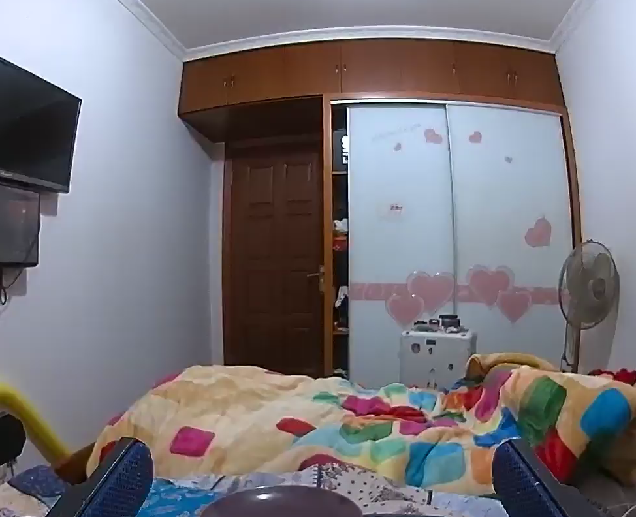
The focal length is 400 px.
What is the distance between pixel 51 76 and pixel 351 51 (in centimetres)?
179.0

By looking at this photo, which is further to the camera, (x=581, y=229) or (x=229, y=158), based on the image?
(x=229, y=158)

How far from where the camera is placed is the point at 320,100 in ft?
8.117

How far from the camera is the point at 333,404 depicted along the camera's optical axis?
105.6cm

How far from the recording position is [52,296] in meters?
1.434

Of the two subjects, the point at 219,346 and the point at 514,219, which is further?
the point at 219,346

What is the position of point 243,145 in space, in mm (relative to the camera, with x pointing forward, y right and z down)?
(3158, -590, -931)

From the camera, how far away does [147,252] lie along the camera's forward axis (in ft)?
7.330

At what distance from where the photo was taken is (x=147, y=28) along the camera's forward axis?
210.4cm

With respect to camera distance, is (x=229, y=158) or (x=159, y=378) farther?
(x=229, y=158)

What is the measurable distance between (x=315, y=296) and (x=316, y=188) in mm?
808

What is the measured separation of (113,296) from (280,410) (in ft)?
4.434

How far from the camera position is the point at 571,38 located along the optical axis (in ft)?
6.181

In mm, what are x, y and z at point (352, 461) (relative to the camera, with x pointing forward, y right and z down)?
(672, 63, 368)

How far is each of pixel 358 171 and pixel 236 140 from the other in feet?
4.140

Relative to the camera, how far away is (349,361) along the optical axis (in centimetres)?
229.1

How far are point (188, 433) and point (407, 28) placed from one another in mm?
2604

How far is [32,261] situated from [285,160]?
6.985ft

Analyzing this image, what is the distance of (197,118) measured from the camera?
8.838 ft

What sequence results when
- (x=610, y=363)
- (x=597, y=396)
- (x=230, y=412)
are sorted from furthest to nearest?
(x=610, y=363)
(x=230, y=412)
(x=597, y=396)

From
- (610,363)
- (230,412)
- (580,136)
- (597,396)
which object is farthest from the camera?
(580,136)

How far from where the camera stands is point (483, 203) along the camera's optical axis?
2.229 m

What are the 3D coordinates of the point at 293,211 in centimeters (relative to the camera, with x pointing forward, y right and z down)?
(302.1, -18.2, -35.2)
